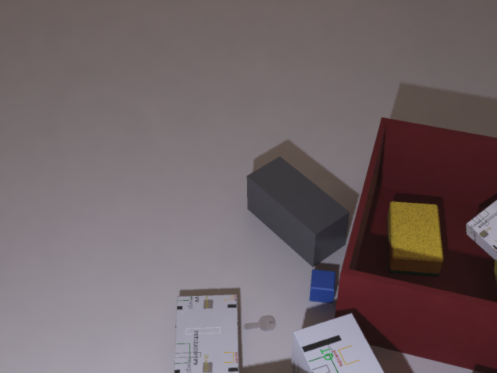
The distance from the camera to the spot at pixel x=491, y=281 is 0.888 metres.
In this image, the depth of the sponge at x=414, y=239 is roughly 0.894 metres.
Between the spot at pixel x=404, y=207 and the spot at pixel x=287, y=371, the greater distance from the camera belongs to the spot at pixel x=404, y=207.
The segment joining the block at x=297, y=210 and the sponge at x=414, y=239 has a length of 0.149 metres.
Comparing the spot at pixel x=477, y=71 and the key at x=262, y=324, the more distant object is the spot at pixel x=477, y=71.
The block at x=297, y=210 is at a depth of 0.892 metres.
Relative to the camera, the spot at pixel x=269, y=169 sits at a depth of 0.943 metres.
